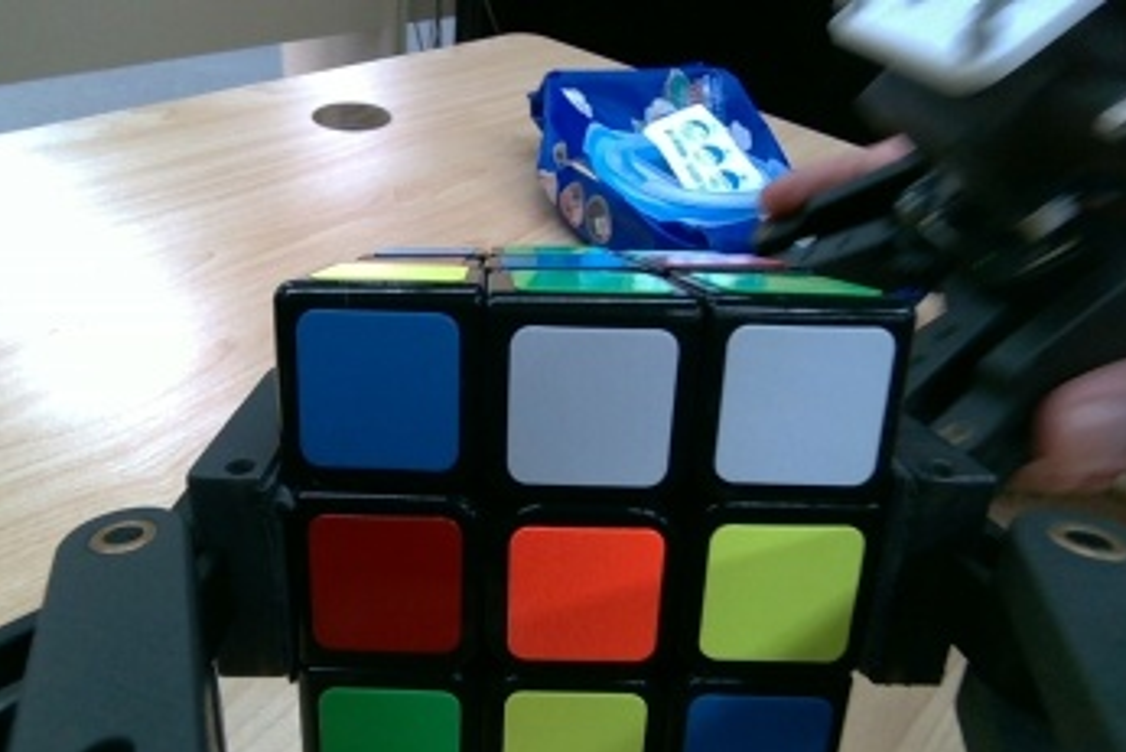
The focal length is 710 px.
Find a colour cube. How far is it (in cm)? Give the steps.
Location: (590, 421)
Opposite edges: (281, 514), (883, 514)
Apparent span = 883 - 281 = 602 px
True span ≈ 5.9 cm
Distance = focal length × true span / apparent span = 710 × 5.9 / 602 = 7.0 cm
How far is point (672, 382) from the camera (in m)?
0.066
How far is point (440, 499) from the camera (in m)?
0.069
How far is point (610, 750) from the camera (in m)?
0.074
